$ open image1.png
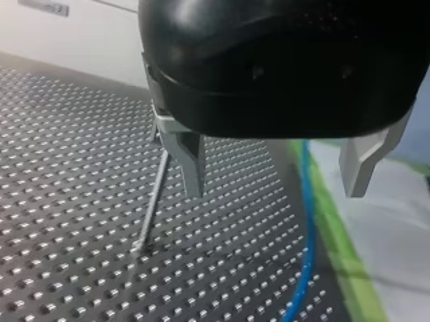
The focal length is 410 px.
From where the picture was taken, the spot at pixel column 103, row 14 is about one hundred nine centimetres away.
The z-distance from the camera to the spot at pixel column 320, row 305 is thirty-seven centimetres.
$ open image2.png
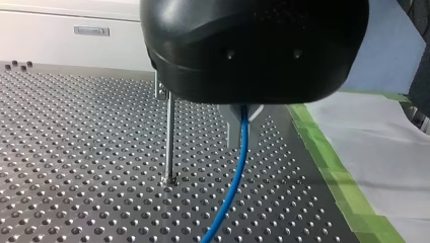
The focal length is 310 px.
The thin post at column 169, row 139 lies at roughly thirty-four centimetres from the camera.
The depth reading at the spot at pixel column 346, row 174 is forty-two centimetres.
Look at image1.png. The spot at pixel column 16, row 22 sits one hundred eight centimetres from the camera.
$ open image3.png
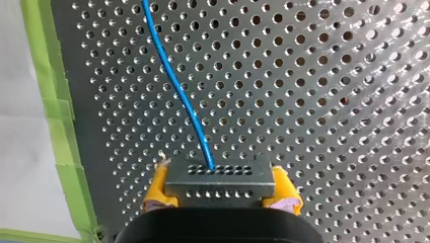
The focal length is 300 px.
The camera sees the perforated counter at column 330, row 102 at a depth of thirty centimetres.
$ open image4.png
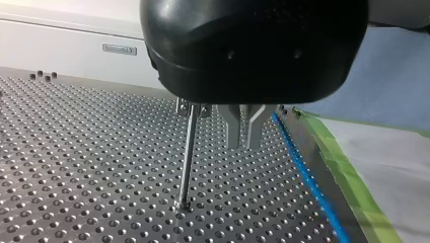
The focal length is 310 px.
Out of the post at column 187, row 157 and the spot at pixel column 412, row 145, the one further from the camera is the spot at pixel column 412, row 145.
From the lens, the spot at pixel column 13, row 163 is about thirty-five centimetres away.
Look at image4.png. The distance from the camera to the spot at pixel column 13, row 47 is one hundred seven centimetres.
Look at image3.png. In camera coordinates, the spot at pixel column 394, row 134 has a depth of twenty-nine centimetres.
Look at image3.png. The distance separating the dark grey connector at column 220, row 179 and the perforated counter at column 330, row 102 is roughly twenty-two centimetres.
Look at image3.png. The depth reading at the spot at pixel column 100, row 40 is thirty-three centimetres.
